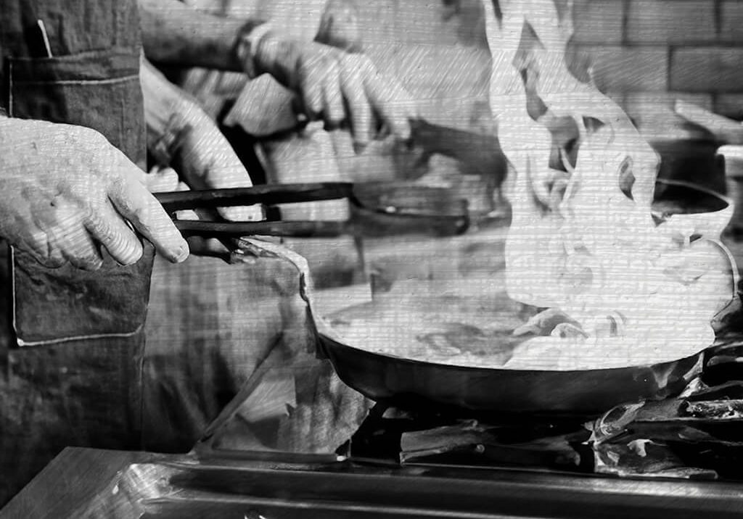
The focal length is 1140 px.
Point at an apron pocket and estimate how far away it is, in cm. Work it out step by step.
Location: (124, 128)
Edge pixels: (78, 338), (86, 53)
Span in the image = sqrt((86 - 78)^2 + (338 - 53)^2) = 285 px
Physical span ≈ 20.4 cm
Distance from the camera = focal length * physical span / span in the image = 1140 * 20.4 / 285 = 81.6 cm
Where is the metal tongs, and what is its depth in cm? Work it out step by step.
Location: (313, 229)
Edge pixels: (163, 206), (466, 215)
Span in the image = sqrt((466 - 163)^2 + (215 - 206)^2) = 303 px
Physical span ≈ 21.2 cm
Distance from the camera = focal length * physical span / span in the image = 1140 * 21.2 / 303 = 79.8 cm
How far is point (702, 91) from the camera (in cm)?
75.0
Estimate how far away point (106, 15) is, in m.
0.790
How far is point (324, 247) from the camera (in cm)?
79.7
